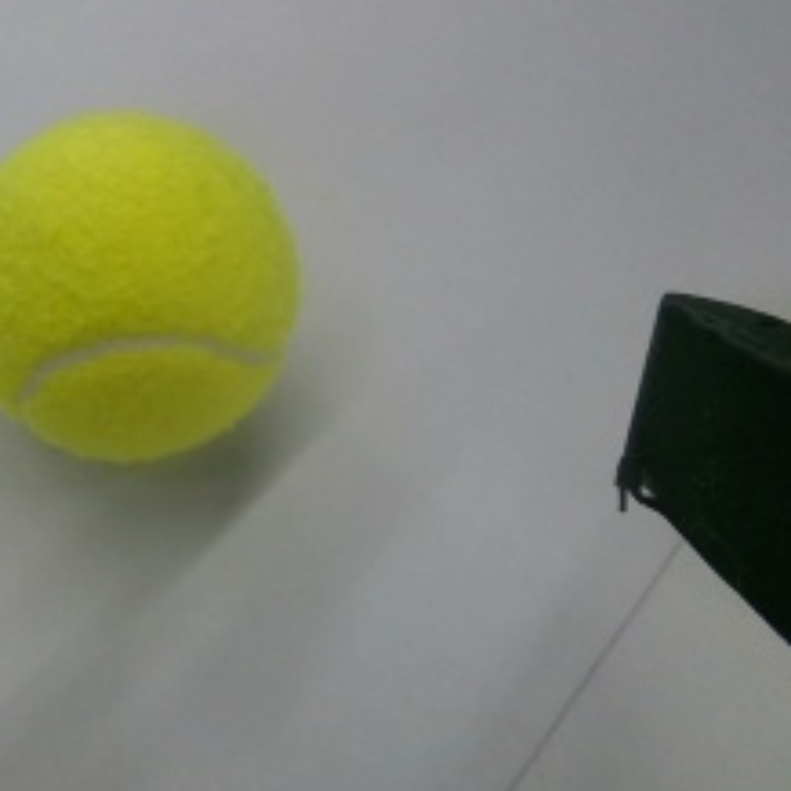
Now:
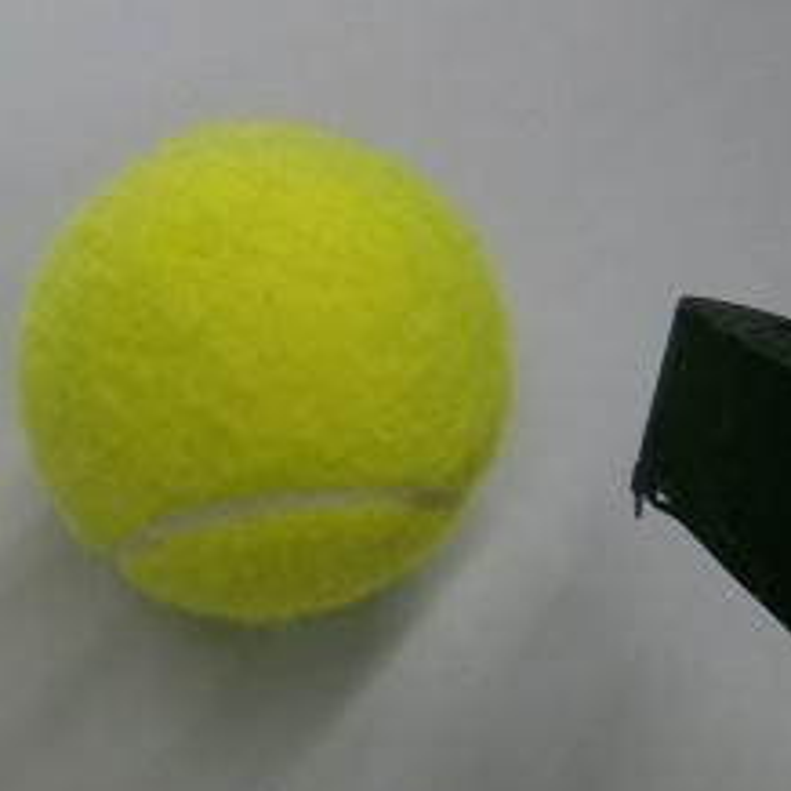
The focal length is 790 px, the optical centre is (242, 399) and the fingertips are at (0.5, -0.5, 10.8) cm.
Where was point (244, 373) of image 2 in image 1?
[86, 258]
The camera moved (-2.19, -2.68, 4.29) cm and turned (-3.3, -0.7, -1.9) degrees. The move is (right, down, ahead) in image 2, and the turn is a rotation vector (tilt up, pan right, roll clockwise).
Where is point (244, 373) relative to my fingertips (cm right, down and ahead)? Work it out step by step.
Match in image 1: (86, 258)
Lens distortion: small
Corrected for the turn = (86, 258) rotated by (3.3, 0.7, 1.9) degrees = (100, 206)
Disparity in y = 206 - 373 = -167 px
Pixels from centre = 206 - 399 = -193 px
Depth = (focal length * move down - pixels from centre * move ahead) / disparity = (790 * (-2.68) - (-193) * 4.29) / (-167) = (-2117.2 - (-827.97)) / (-167) = -1289.23 / (-167) = 7.7 cm
Right of the camera = (x - centre x) * depth / focal length = (244 - 242) * 7.7 / 790 = 0.0 cm
Down from the camera = (y - centre y) * depth / focal length = (373 - 399) * 7.7 / 790 = -0.3 cm
Offset = (right, down, depth) - fingertips = (0.0, -0.3, 7.7) - (0.5, -0.5, 10.8) = (-0.5, 0.2, -3.1) cm
If I closed now, would that point be between the fingertips? maybe
